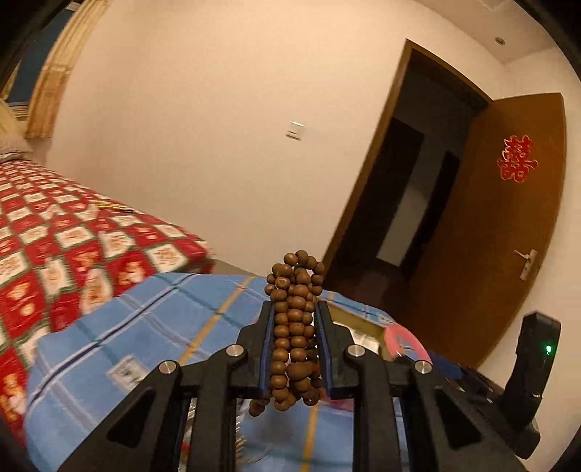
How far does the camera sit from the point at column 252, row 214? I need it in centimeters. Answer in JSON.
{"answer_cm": 132.0}
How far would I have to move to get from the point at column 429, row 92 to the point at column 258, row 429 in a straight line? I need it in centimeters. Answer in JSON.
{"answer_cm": 361.1}
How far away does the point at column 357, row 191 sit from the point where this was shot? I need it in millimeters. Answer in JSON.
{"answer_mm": 1238}
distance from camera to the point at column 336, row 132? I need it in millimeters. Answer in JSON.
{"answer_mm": 1130}
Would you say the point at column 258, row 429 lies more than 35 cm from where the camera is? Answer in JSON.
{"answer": false}
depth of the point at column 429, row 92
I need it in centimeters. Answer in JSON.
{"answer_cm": 209.1}
